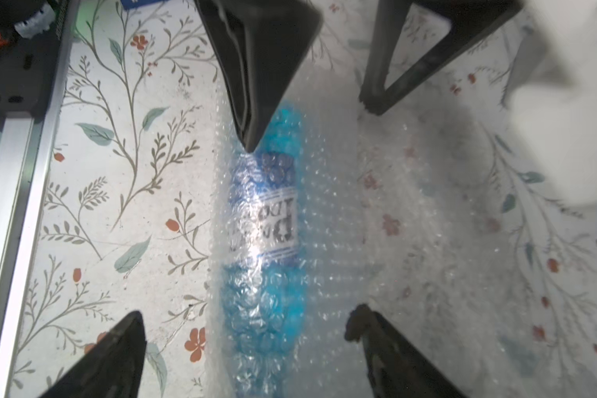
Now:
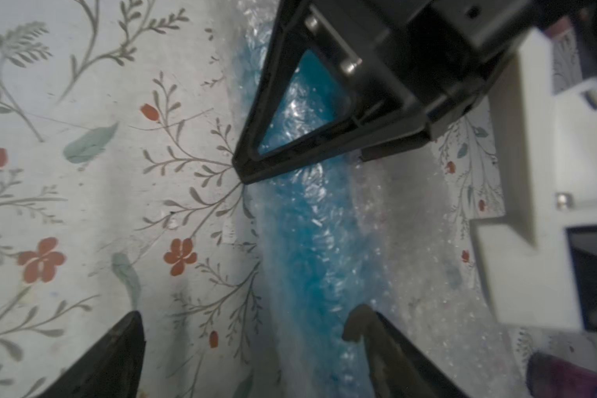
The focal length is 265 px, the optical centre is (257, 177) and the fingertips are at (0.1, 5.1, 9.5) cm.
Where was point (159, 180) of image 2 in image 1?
[180, 279]
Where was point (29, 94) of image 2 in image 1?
[95, 227]
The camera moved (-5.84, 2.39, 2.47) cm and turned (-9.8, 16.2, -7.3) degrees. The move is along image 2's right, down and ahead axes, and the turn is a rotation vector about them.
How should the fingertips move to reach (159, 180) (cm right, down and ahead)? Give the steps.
In image 1: (180, 279)
Lens distortion: small
Corrected for the turn = (180, 279) rotated by (9.8, -16.2, 7.3) degrees = (84, 224)
Parallax in x = 84 − 159 = -75 px
Pixels from centre = 84 − 257 = -173 px
Depth = (focal length × move right − pixels from centre × move ahead) ÷ parallax = (265 × (-5.84) − (-173) × 2.47) ÷ (-75) = (-1547.6 − (-427.31)) ÷ (-75) = -1120.29 ÷ (-75) = 14.9 cm
Right of the camera = (x − centre x) × depth ÷ focal length = (159 − 257) × 14.9 ÷ 265 = -5.5 cm
Down from the camera = (y − centre y) × depth ÷ focal length = (180 − 177) × 14.9 ÷ 265 = 0.2 cm
Offset = (right, down, depth) − fingertips = (-5.5, 0.2, 14.9) − (0.1, 5.1, 9.5) = (-5.6, -4.9, 5.4) cm
Is that point where the fingertips would close? no
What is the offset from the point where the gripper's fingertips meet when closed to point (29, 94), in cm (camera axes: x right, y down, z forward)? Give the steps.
In image 1: (95, 227)
Lens distortion: small
Corrected for the turn = (95, 227) rotated by (9.8, -16.2, 7.3) degrees = (-34, 156)
Parallax in x = -34 − 29 = -63 px
Pixels from centre = -34 − 257 = -291 px
Depth = (focal length × move right − pixels from centre × move ahead) ÷ parallax = (265 × (-5.84) − (-291) × 2.47) ÷ (-63) = (-1547.6 − (-718.77)) ÷ (-63) = -828.83 ÷ (-63) = 13.2 cm
Right of the camera ≈ -11.4 cm
Down from the camera ≈ -3.9 cm
Offset = (right, down, depth) − fingertips = (-11.4, -3.9, 13.2) − (0.1, 5.1, 9.5) = (-11.5, -9.0, 3.7) cm
Is that point where the fingertips would close? no
